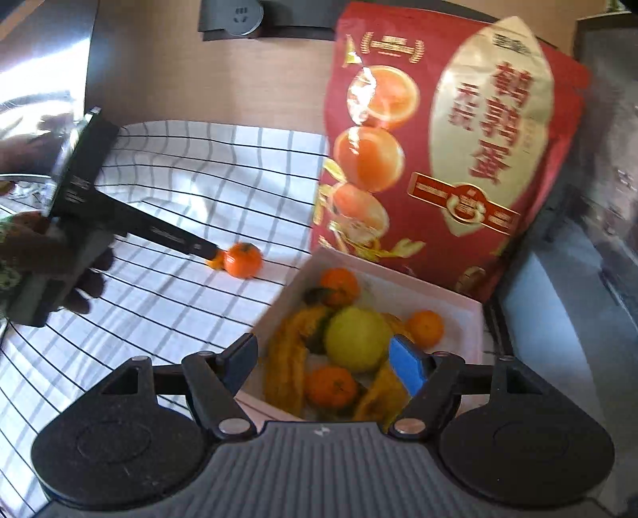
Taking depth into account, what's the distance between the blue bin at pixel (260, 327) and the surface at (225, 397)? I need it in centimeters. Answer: I can't spot any blue bin.
Tell me the distance from the viewpoint to the surface at (266, 282). I need it in centimeters. Answer: approximately 37.4 centimetres
At which pixel can you see the pink box, and how far away, in centimeters? Answer: (459, 307), 30.0 centimetres
